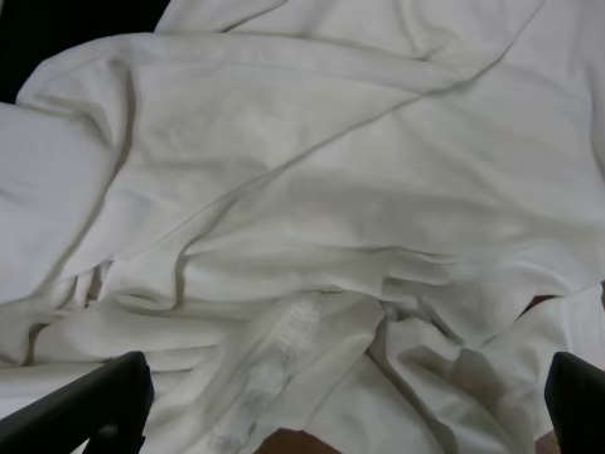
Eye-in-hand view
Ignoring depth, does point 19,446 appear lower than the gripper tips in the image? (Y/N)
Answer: Y
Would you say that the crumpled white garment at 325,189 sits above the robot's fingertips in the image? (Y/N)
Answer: Y
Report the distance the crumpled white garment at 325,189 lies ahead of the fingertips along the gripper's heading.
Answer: about 10.9 cm
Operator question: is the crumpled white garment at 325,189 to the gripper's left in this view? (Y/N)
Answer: Y
